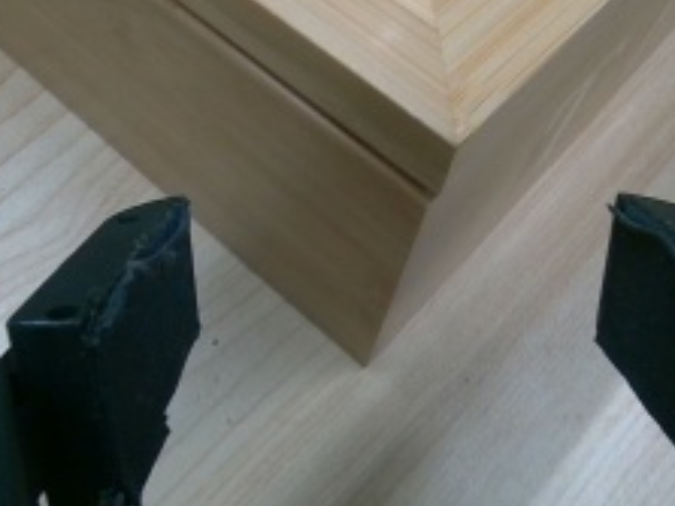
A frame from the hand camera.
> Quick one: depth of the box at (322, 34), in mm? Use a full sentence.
The camera sees the box at (322, 34) at a depth of 89 mm.
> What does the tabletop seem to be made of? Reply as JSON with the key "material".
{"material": "wood"}
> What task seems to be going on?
The gripper seems to be approaching the corner of a wooden box-like object, perhaps to grasp or open it.
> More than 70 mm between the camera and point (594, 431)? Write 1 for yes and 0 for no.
1
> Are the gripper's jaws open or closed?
The gripper's jaws are open and wide apart.
